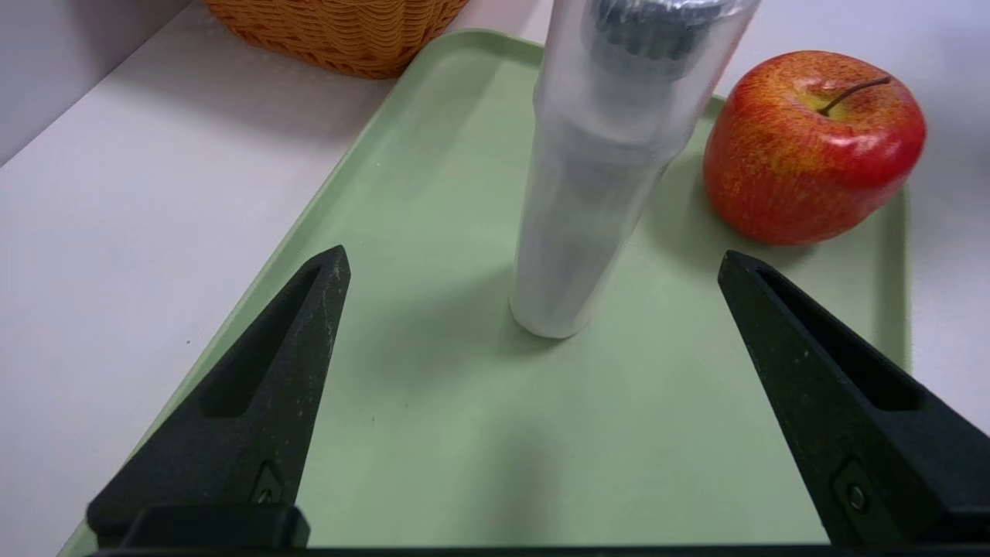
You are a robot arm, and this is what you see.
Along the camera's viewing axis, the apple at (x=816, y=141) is 18.4 centimetres out.
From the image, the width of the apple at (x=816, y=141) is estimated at 7.3 centimetres.
